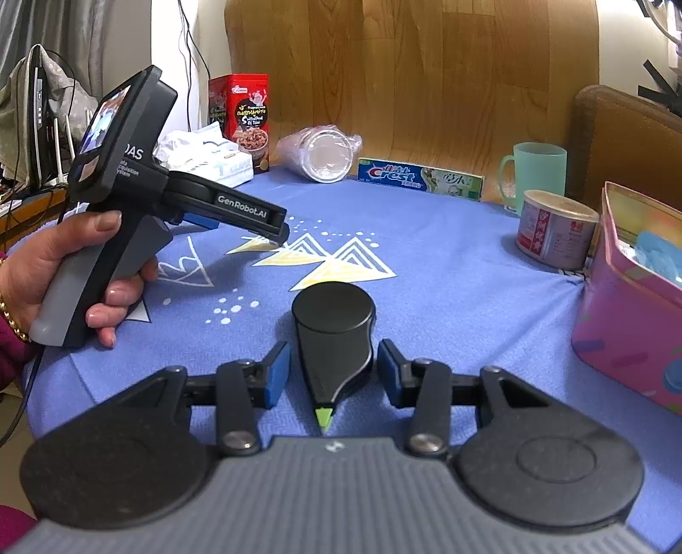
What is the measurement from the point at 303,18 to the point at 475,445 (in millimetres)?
709

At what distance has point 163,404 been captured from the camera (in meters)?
0.068

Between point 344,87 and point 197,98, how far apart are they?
465 millimetres

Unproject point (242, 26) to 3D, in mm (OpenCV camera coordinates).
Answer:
(-208, -574, 552)

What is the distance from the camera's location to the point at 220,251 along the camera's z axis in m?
0.275

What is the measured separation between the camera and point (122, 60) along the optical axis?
618mm

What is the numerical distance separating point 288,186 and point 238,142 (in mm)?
146

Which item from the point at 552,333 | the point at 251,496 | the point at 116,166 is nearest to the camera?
the point at 251,496

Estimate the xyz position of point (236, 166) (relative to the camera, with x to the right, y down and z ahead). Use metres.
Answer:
(-0.144, -0.161, 0.445)

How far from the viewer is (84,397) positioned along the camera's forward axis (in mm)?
128

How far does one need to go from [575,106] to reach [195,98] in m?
0.884

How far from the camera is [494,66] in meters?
0.377

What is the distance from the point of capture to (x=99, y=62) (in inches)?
26.52

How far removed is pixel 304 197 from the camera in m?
0.410

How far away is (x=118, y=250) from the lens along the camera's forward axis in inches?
6.45

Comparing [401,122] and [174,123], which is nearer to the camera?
[401,122]

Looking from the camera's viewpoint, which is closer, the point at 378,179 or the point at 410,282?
the point at 410,282
